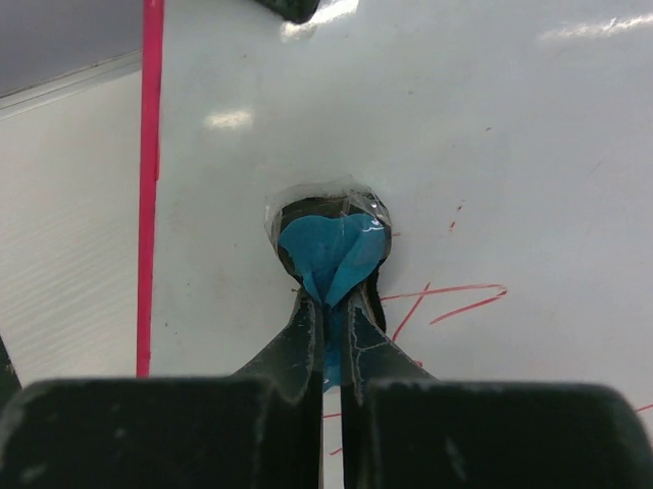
From the camera's point of view, is point [559, 309] more than 37cm away? True or false? False
camera to point [538, 428] distance pls
I need it in cm. Leave out the unit. 3.2
Estimate depth: point [572, 337]. I need it in cm. Leave out the unit. 16.8
What's the range from the camera to point [528, 239], in cm? Leave out the unit. 15.8
Looking at this photo, what's the depth of point [358, 311], in cm? Leave out the unit. 11.8
How far off is point [187, 123] from whoever took this picture, in cm? Leave out the unit. 13.9
Tell me the distance from the camera to point [531, 237]. I need it in cm. Leave out the unit. 15.8
How long would a straight line from point [531, 237] to point [538, 428] be, in cm? Leave out the unit. 14.0
